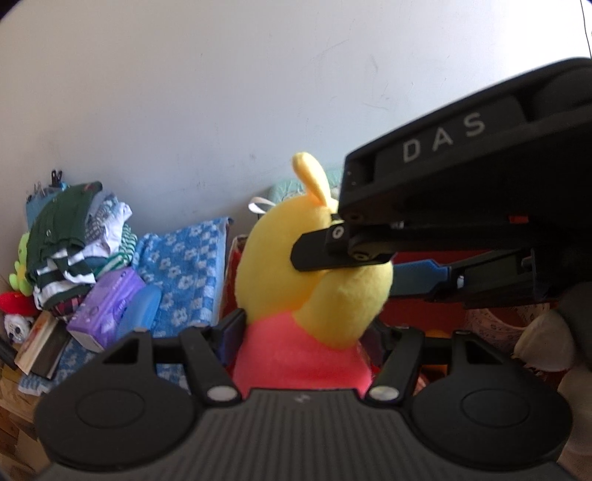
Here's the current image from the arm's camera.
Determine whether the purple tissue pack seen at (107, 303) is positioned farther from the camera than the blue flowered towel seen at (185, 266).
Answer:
No
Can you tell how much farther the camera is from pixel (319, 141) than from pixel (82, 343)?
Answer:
Approximately 226 millimetres
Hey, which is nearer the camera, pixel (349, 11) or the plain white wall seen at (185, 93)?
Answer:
Pixel (349, 11)
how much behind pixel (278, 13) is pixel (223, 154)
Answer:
Approximately 182 millimetres
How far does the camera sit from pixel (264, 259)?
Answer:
Approximately 127 millimetres
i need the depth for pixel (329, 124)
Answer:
Approximately 535 millimetres
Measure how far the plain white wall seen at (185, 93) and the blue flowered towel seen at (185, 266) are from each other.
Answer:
Approximately 354 millimetres
